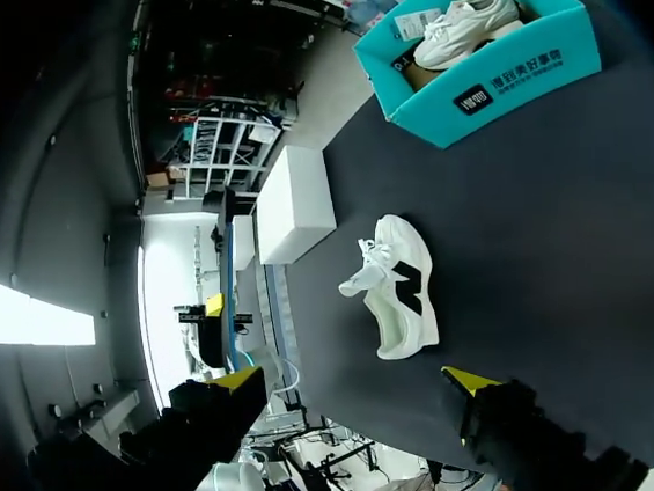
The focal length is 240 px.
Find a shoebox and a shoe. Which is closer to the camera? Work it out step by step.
Shoebox: at (417, 107), depth ≈ 28.4 cm
Shoe: at (394, 276), depth ≈ 43.8 cm
Depths: 28.4 < 43.8
Answer: shoebox
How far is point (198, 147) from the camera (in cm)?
270.2
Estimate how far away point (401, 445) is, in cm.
55.2
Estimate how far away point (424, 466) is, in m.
1.382
